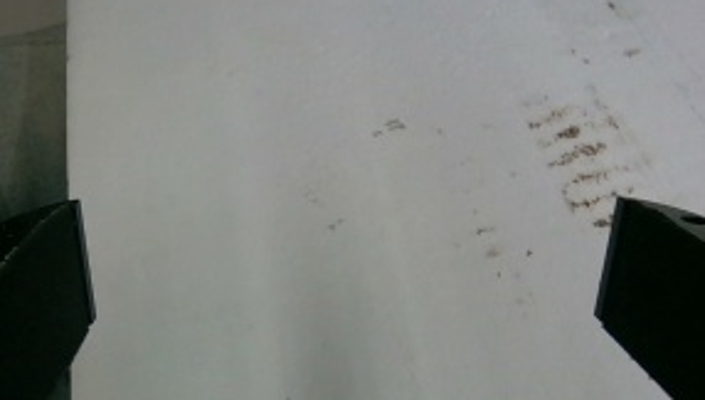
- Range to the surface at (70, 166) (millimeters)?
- 252 mm
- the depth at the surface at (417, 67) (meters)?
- 0.278 m
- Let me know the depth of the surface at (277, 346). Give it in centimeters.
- 21.9 cm
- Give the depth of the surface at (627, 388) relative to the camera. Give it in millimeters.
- 215 mm
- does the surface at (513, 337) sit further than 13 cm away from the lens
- yes
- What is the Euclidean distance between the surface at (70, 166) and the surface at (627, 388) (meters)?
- 0.260 m
